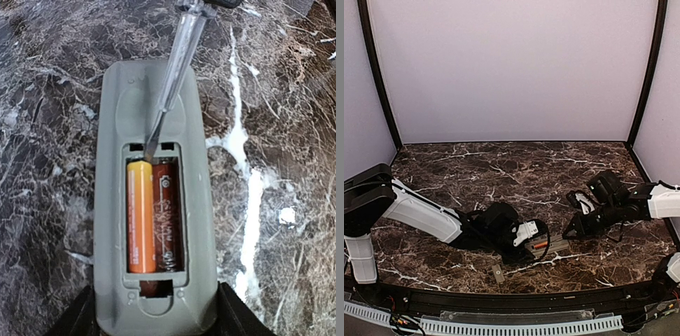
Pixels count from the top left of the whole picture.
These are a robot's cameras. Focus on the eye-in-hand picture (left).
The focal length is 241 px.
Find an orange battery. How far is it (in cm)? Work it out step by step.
Pixel: (141, 218)
Endpoints: (139, 160), (142, 272)
Span in pixels = √((142 - 139)² + (272 - 160)²) = 112 px
Actual span ≈ 4.3 cm
Distance = focal length × actual span / span in pixels = 241 × 4.3 / 112 = 9.3 cm
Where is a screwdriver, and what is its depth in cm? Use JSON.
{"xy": [171, 84], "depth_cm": 7.9}
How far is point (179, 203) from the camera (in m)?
0.092
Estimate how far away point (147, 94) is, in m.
0.106
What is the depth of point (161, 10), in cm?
16.2
